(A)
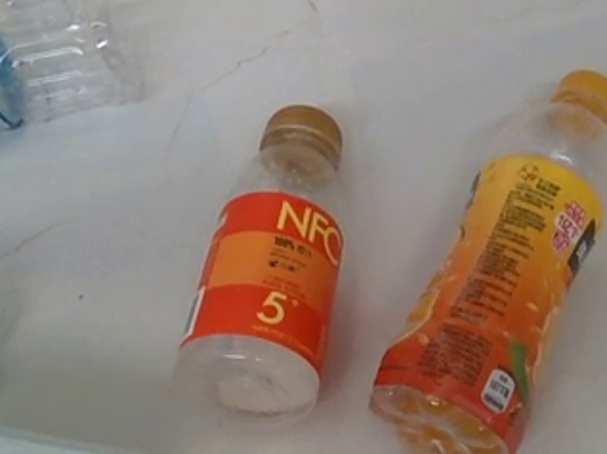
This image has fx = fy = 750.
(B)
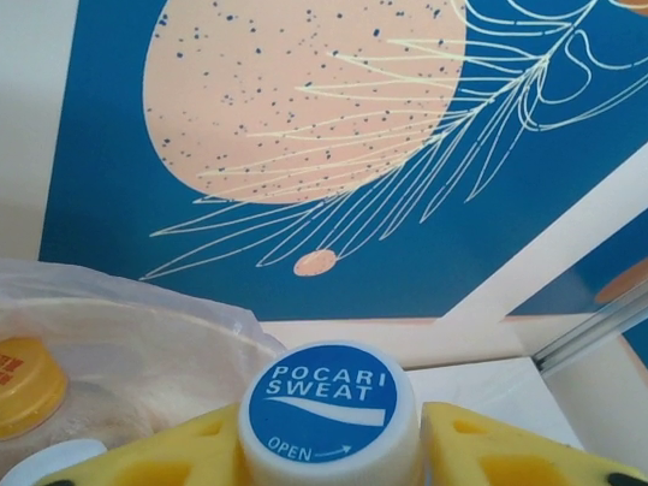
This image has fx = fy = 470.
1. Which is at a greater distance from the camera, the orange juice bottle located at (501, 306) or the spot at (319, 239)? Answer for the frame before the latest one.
the spot at (319, 239)
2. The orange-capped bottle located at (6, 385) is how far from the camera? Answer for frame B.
15.6 centimetres
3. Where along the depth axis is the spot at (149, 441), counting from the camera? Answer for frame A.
33.6 centimetres
